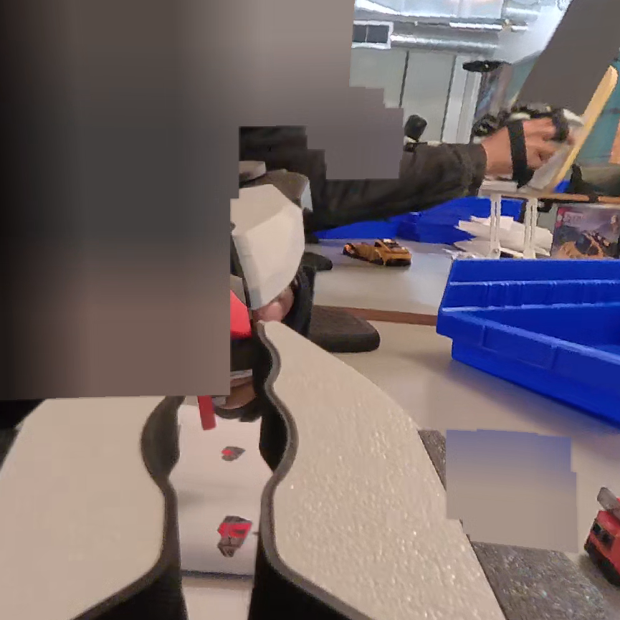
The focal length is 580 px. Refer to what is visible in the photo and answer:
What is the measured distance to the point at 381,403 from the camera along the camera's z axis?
0.338 ft

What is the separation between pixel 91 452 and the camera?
0.272 feet

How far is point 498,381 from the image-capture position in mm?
568

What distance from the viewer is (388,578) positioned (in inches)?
2.74

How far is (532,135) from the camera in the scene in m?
1.07

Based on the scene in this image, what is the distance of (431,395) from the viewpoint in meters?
0.52

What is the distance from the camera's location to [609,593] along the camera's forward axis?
0.912ft

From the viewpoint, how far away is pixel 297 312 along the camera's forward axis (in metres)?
0.24
